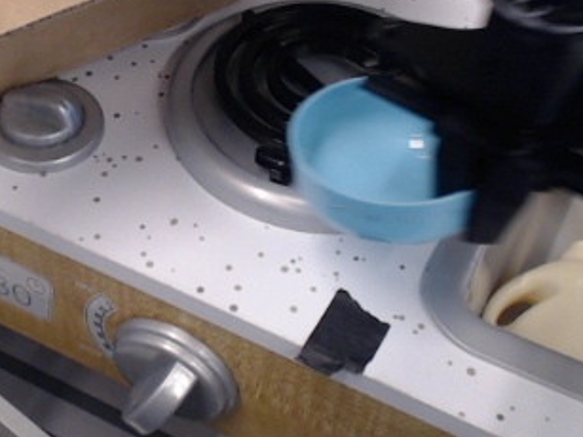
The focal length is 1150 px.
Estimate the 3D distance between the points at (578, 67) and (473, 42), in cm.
3.5
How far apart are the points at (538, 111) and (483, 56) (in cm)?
2.4
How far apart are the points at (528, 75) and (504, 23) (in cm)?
1.9
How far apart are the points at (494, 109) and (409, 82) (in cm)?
3.9
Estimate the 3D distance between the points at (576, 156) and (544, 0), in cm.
7.1
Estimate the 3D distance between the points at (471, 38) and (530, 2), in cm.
5.4
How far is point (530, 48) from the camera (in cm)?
34.6
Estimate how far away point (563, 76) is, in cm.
34.8
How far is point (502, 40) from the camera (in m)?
0.351
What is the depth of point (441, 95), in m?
0.395
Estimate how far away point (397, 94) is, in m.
0.403
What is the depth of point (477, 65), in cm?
36.3
